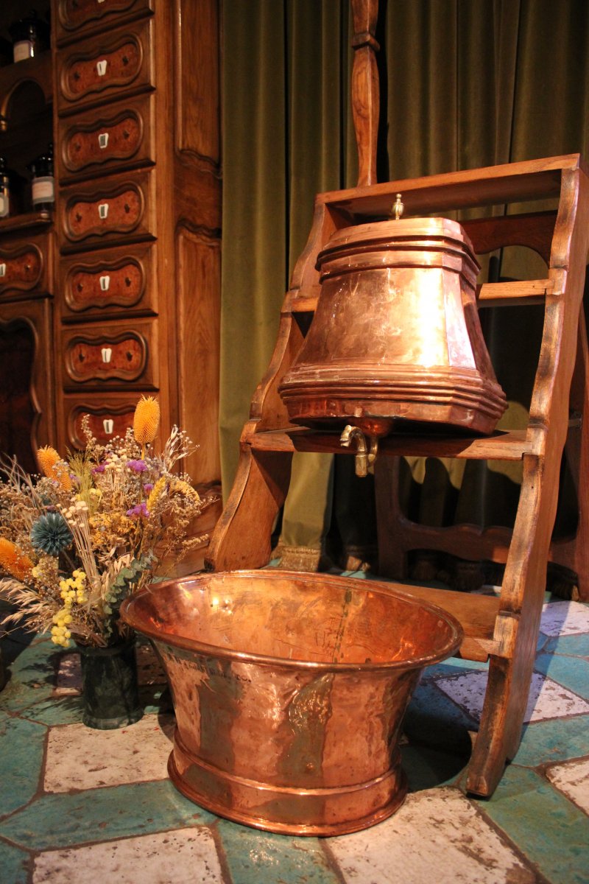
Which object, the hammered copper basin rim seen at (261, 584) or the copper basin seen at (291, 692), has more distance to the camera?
The hammered copper basin rim

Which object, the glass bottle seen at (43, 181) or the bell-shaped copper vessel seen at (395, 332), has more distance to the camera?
The glass bottle

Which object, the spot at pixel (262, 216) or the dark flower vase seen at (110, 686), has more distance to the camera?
The spot at pixel (262, 216)

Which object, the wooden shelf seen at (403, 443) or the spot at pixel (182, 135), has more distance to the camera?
The spot at pixel (182, 135)

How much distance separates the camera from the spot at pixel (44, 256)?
100.4 inches

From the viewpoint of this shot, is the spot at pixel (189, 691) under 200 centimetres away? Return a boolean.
True

